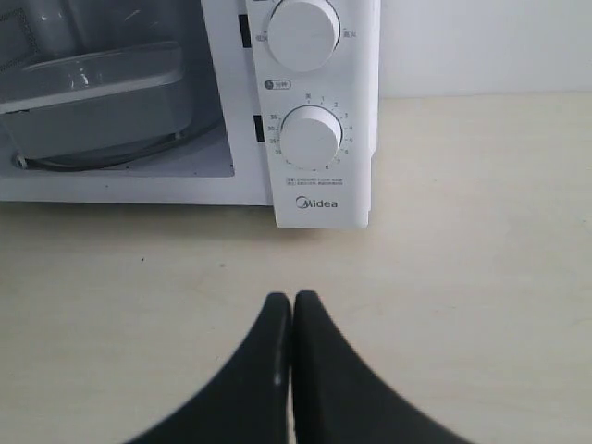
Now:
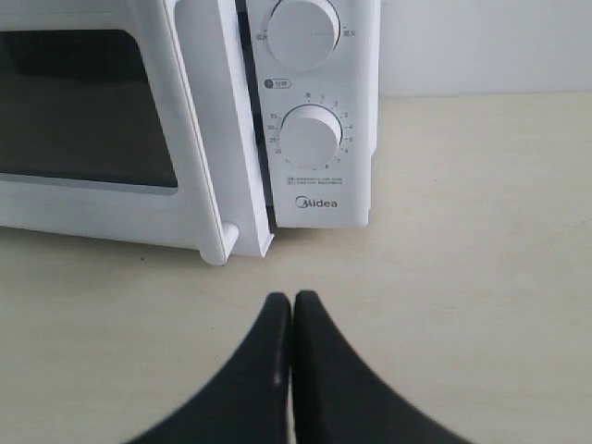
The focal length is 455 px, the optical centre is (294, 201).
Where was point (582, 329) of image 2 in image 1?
[581, 330]
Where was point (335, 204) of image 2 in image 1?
[335, 205]
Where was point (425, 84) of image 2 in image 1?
[426, 84]
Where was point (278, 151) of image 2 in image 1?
[278, 152]
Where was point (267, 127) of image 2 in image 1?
[267, 128]
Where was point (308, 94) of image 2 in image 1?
[308, 95]
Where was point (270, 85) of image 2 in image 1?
[270, 86]
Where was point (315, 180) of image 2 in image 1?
[315, 181]
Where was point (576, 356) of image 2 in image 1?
[575, 357]
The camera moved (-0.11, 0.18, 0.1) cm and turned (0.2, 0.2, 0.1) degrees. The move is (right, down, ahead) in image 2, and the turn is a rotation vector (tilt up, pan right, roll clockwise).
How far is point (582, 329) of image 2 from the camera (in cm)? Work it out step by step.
In image 1: (581, 330)
Lens distortion: small
Without the rotation = (581, 330) rotated by (-0.2, -0.2, -0.1) degrees = (579, 331)
Disparity in x = 579 - 582 = -3 px, too small to triangulate
Depth by eye ≈ 31.0 cm
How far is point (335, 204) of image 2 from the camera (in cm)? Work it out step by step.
In image 1: (335, 205)
Lens distortion: small
Without the rotation = (335, 205) rotated by (-0.2, -0.2, -0.1) degrees = (333, 207)
Disparity in y = 207 - 204 = 3 px, too small to triangulate
Depth by eye ≈ 37.6 cm
